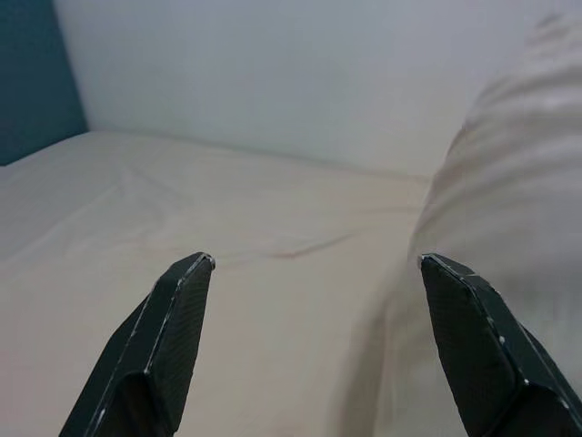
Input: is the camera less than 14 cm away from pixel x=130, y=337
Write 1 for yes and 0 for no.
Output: 1
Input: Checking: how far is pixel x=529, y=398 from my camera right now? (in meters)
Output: Looks like 0.065 m.
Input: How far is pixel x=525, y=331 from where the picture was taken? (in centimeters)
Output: I'd estimate 7.7 cm.
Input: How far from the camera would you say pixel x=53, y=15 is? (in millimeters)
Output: Roughly 1025 mm from the viewpoint.
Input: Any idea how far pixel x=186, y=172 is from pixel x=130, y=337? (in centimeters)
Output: About 86.6 cm, straight-line.
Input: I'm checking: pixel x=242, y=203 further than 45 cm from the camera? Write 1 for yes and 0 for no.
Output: 1
